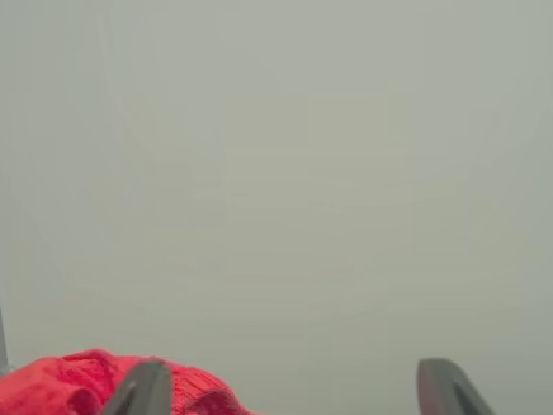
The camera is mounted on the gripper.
**how far is it the surface at (315, 331) to the surface at (329, 354)
A: 21 mm
B: 12 mm
C: 34 mm**
C

**Camera distance of the surface at (511, 136)?
A: 361 mm
B: 191 mm
C: 681 mm
D: 101 mm**
C

**What distance separates the surface at (511, 136) from the surface at (236, 117)?
A: 308 mm
B: 202 mm
C: 132 mm**
A

